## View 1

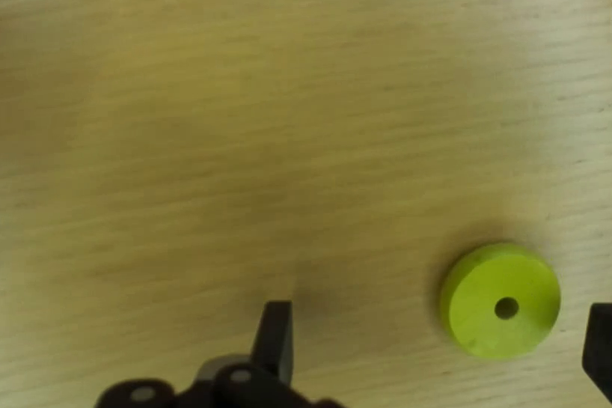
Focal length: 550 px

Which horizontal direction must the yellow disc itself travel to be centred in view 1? left
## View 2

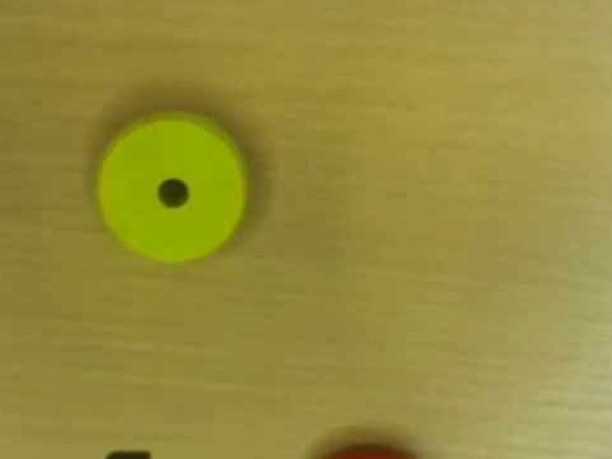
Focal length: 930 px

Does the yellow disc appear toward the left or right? left
